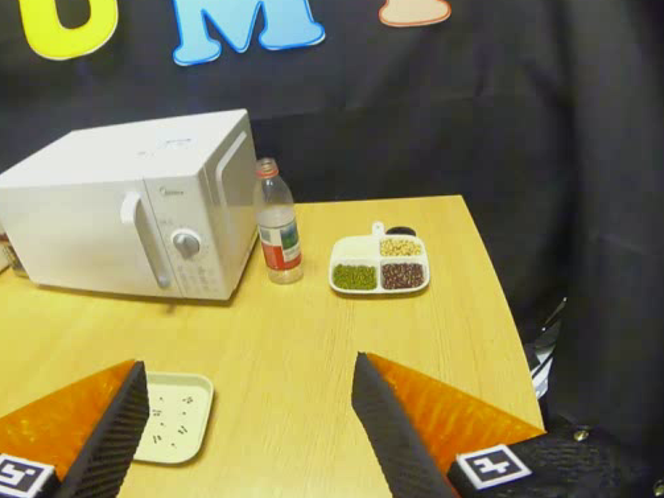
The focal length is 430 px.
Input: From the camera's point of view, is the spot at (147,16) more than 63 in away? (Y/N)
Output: N.
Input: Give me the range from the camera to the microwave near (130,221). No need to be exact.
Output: I'd say 20 in.
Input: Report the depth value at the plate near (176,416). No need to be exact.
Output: Maybe 18 in.
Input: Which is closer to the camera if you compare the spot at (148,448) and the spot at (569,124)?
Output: The spot at (148,448) sits closer.
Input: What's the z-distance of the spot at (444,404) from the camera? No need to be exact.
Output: The camera is 5 in from the spot at (444,404).
